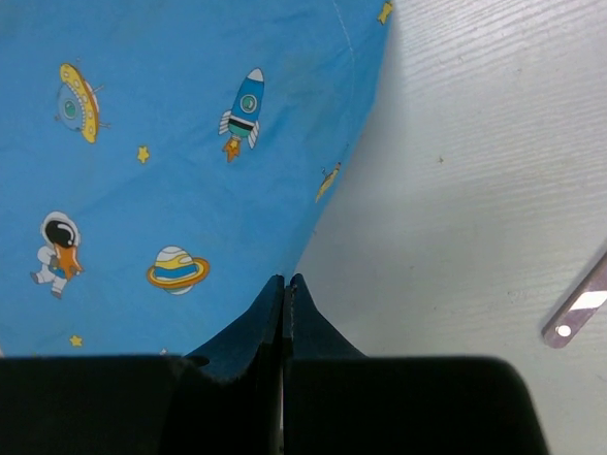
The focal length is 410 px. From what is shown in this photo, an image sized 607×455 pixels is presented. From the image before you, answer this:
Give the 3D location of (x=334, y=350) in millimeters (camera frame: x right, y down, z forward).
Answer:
(6, 24, 81)

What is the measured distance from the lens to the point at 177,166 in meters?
0.278

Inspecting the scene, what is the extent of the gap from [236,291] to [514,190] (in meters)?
0.186

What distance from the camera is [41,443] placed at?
0.097ft

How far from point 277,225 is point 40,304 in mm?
262

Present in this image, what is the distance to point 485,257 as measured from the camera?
0.742ft

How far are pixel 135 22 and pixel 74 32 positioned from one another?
0.056 meters

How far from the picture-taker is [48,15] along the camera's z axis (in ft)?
0.942

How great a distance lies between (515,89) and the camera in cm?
20.2

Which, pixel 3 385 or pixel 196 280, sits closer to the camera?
pixel 3 385

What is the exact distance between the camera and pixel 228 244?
27.9 centimetres

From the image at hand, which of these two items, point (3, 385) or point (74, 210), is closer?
point (3, 385)

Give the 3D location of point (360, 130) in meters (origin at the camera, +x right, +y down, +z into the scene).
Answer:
(0.032, -0.055, 0.231)

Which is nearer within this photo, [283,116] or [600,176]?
[600,176]

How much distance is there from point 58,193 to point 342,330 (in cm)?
25.3

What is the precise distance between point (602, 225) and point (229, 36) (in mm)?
227

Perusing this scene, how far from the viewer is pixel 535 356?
9.05 inches

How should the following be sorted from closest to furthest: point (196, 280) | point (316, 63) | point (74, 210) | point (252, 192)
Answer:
1. point (316, 63)
2. point (252, 192)
3. point (196, 280)
4. point (74, 210)

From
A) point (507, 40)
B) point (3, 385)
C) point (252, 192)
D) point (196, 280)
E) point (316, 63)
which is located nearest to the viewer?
point (3, 385)

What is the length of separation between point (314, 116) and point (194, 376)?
0.692 ft

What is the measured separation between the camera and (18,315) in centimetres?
38.3

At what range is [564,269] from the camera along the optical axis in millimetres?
214

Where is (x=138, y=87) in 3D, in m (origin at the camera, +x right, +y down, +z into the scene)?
(-0.112, -0.095, 0.275)
